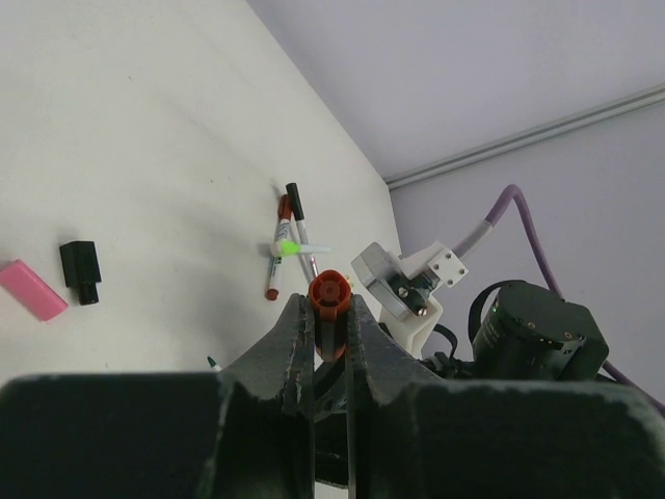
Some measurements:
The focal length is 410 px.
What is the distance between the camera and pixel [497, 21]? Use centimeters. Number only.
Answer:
63.7
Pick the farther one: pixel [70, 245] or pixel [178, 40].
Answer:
pixel [178, 40]
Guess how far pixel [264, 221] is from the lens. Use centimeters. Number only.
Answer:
41.4
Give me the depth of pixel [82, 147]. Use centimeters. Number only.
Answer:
24.1
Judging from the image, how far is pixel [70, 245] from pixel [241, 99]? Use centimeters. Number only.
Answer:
28.5
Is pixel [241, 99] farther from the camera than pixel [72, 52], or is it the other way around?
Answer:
pixel [241, 99]
